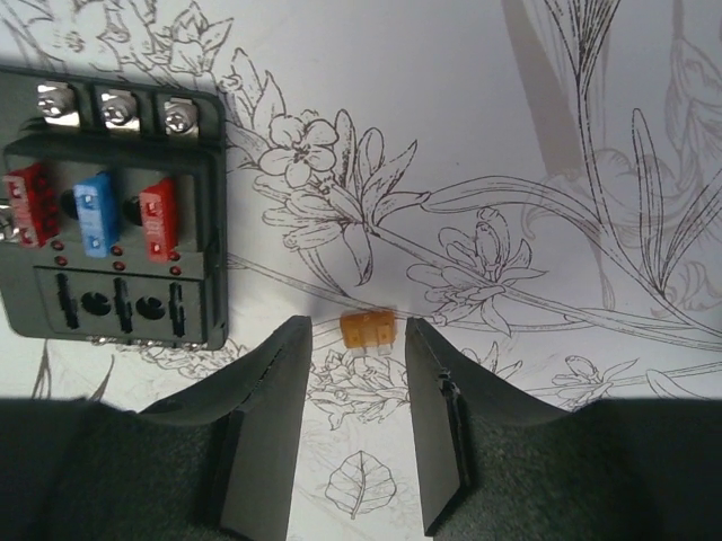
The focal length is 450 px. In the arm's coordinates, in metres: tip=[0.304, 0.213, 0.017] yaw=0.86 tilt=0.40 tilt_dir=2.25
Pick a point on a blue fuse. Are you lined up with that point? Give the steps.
Blue fuse: pixel (96, 205)
Where the gripper would land: (346, 314)
Offset right in the image ≈ -0.058 m
Offset up in the image ≈ 0.053 m
Image right, in the arm's axes = (cos(yaw), sin(yaw)) = (cos(0.86), sin(0.86)) = (0.652, 0.758)
Image up, in the arm's axes = (-sin(yaw), cos(yaw)) = (-0.758, 0.652)
Move = offset right · image right + offset up · image up = -0.058 · (0.652, 0.758) + 0.053 · (-0.758, 0.652) = (-0.078, -0.009) m
Goal = tip + move = (0.304, 0.213) + (-0.078, -0.009) = (0.226, 0.204) m
Distance to move = √((-0.078)² + (-0.009)²) = 0.079 m
Lined up (within 0.02 m)? 0.079 ≥ 0.02, so no
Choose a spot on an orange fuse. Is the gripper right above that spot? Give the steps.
Orange fuse: pixel (367, 331)
Where the gripper would land: (346, 314)
Offset right in the image ≈ 0.007 m
Offset up in the image ≈ -0.006 m
Image right, in the arm's axes = (cos(yaw), sin(yaw)) = (cos(0.86), sin(0.86)) = (0.652, 0.758)
Image up, in the arm's axes = (-sin(yaw), cos(yaw)) = (-0.758, 0.652)
Move = offset right · image right + offset up · image up = 0.007 · (0.652, 0.758) + (-0.006) · (-0.758, 0.652) = (0.009, 0.001) m
Goal = tip + move = (0.304, 0.213) + (0.009, 0.001) = (0.313, 0.214) m
Distance to move = √(0.009² + 0.001²) = 0.009 m
Lined up (within 0.02 m)? 0.009 < 0.02, so yes
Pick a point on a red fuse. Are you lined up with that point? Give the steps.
Red fuse: pixel (159, 213)
Where the gripper would land: (346, 314)
Offset right in the image ≈ -0.044 m
Offset up in the image ≈ 0.050 m
Image right, in the arm's axes = (cos(yaw), sin(yaw)) = (cos(0.86), sin(0.86)) = (0.652, 0.758)
Image up, in the arm's axes = (-sin(yaw), cos(yaw)) = (-0.758, 0.652)
Move = offset right · image right + offset up · image up = -0.044 · (0.652, 0.758) + 0.050 · (-0.758, 0.652) = (-0.067, -0.001) m
Goal = tip + move = (0.304, 0.213) + (-0.067, -0.001) = (0.237, 0.212) m
Distance to move = √((-0.067)² + (-0.001)²) = 0.067 m
Lined up (within 0.02 m)? 0.067 ≥ 0.02, so no
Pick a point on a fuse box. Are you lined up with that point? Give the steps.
Fuse box: pixel (114, 185)
Where the gripper would land: (346, 314)
Offset right in the image ≈ -0.058 m
Offset up in the image ≈ 0.055 m
Image right, in the arm's axes = (cos(yaw), sin(yaw)) = (cos(0.86), sin(0.86)) = (0.652, 0.758)
Image up, in the arm's axes = (-sin(yaw), cos(yaw)) = (-0.758, 0.652)
Move = offset right · image right + offset up · image up = -0.058 · (0.652, 0.758) + 0.055 · (-0.758, 0.652) = (-0.080, -0.008) m
Goal = tip + move = (0.304, 0.213) + (-0.080, -0.008) = (0.224, 0.205) m
Distance to move = √((-0.080)² + (-0.008)²) = 0.080 m
Lined up (within 0.02 m)? 0.080 ≥ 0.02, so no
